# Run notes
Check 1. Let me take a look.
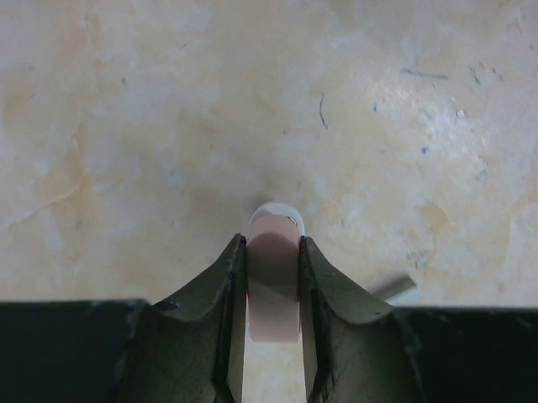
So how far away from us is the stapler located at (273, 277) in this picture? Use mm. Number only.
131
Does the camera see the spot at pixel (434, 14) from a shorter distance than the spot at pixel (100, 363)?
no
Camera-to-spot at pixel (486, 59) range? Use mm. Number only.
165
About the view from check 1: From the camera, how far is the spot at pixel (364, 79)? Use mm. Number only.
170
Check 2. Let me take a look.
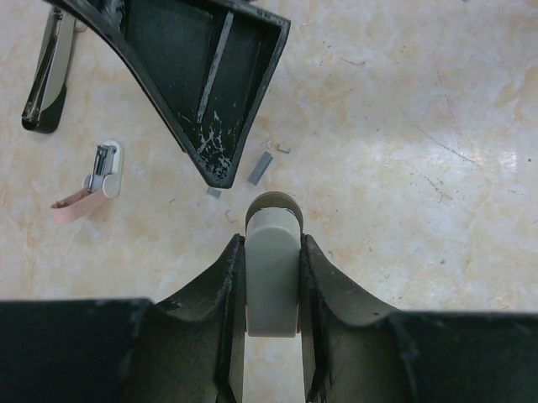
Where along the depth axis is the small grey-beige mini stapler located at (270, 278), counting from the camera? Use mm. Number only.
127
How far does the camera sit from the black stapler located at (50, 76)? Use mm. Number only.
370
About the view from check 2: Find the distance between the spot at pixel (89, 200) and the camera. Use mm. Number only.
323
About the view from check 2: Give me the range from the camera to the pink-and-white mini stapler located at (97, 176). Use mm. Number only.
351
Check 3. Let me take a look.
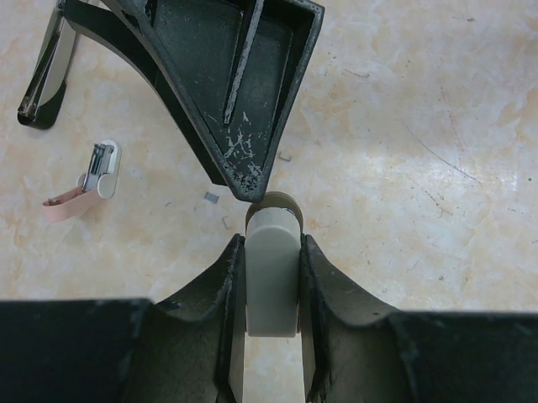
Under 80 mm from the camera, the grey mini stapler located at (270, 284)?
no
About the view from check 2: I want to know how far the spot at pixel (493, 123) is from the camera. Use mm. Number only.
307
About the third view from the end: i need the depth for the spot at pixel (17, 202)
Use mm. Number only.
192
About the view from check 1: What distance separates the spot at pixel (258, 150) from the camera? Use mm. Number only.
179
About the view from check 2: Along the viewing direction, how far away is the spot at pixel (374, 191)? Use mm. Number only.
318
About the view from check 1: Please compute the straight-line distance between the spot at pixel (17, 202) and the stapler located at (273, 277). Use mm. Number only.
166
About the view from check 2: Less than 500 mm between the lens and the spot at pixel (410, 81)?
yes
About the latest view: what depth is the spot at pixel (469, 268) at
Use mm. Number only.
293
